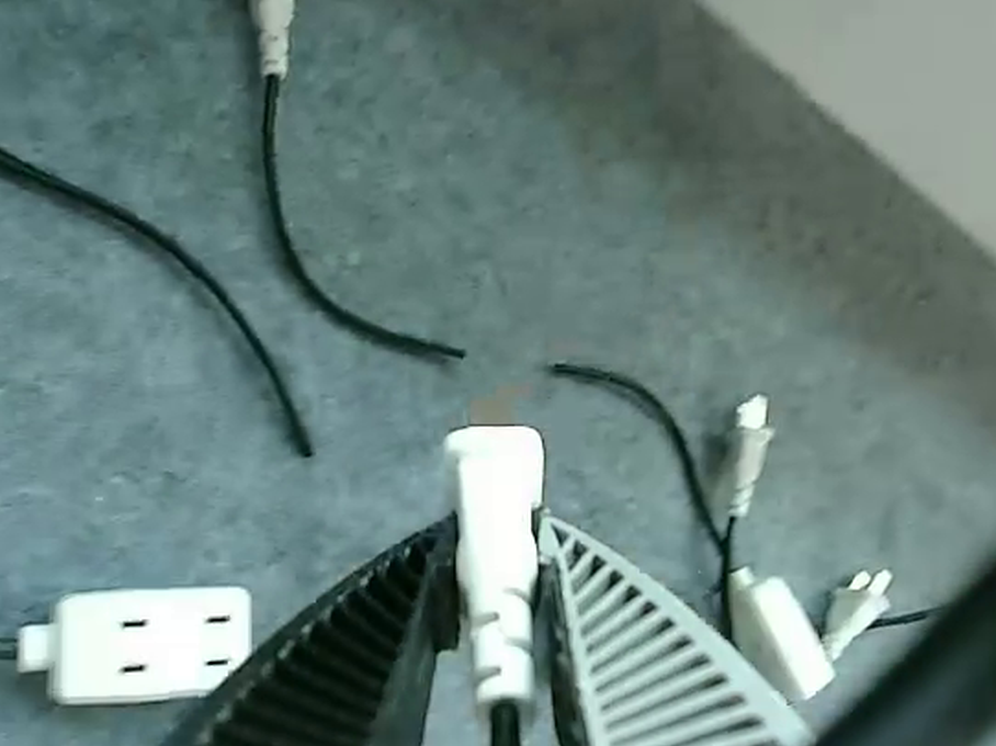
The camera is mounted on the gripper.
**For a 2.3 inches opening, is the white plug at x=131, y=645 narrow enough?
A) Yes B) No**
A) Yes

